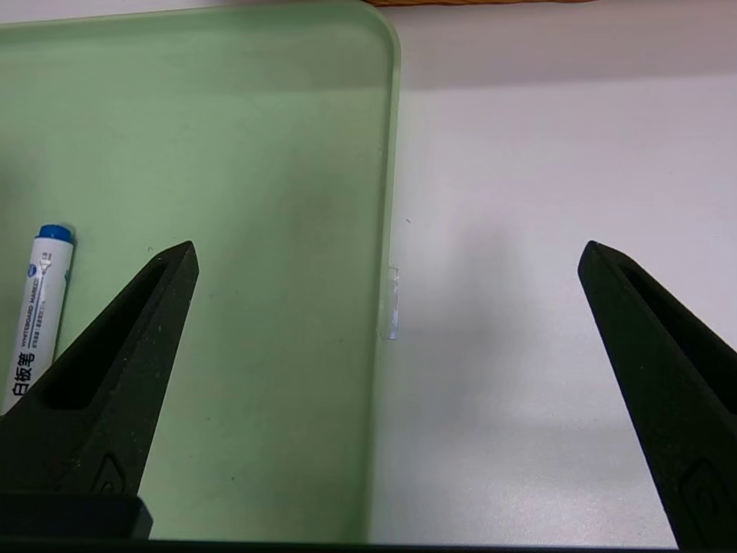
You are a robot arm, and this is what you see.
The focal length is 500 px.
Could you check if the marker at (36, 307) is closer to the camera than 3.7 in?
[A] Yes
[B] No
B
Please report the distance between the lens and the spot at (155, 140).
[A] 10.0 in
[B] 5.0 in
A
If you stretched a string from the spot at (553, 171) straight to the marker at (36, 307), how long would it be?
[A] 4.3 in
[B] 44.6 in
[C] 9.4 in
[D] 20.5 in
C
depth of the spot at (553, 171)
[A] 5.6 in
[B] 3.6 in
[C] 8.8 in
C
For this image, determine the depth of the spot at (185, 276).
[A] 7.6 in
[B] 4.6 in
B
For this image, determine the depth of the spot at (613, 229).
[A] 8.4 in
[B] 17.0 in
[C] 4.2 in
A
Which of the spot at (723, 147) and the spot at (718, 488) is at the front, depth-wise?
[A] the spot at (718, 488)
[B] the spot at (723, 147)
A
How far does the spot at (351, 179) lie from the point of view of this shot?
[A] 5.5 in
[B] 9.2 in
B
